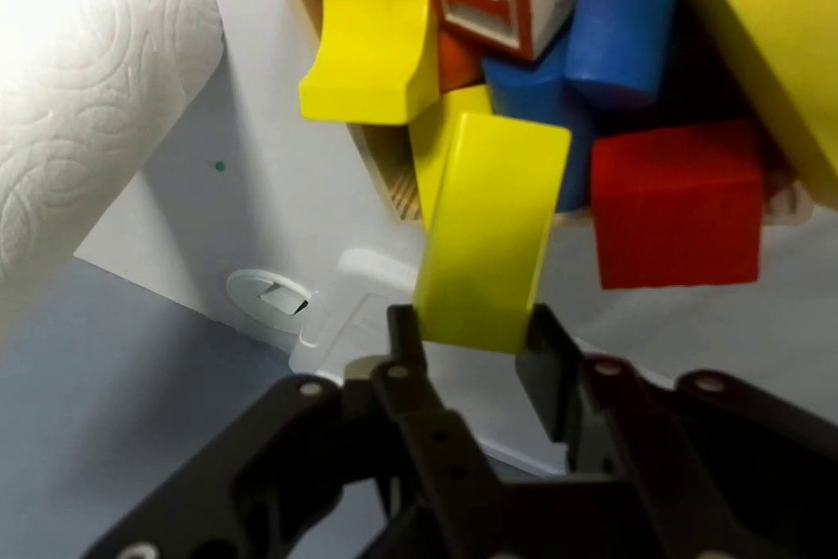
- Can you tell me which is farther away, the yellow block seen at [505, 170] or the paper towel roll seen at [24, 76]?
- the paper towel roll
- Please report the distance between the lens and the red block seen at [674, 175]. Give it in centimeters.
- 15.3 centimeters
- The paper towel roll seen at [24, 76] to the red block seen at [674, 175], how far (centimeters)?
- 18.9 centimeters
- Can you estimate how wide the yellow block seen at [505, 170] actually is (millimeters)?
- 30 millimeters
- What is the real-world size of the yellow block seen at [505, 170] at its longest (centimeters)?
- 6.0 centimeters
